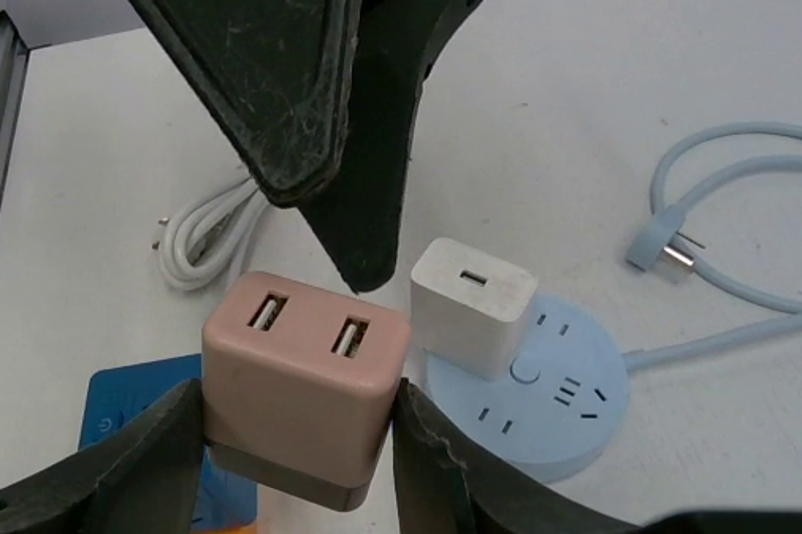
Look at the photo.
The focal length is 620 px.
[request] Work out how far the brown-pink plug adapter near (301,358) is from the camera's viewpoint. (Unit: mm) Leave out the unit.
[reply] 119
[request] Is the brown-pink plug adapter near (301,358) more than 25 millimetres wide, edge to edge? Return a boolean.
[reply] true
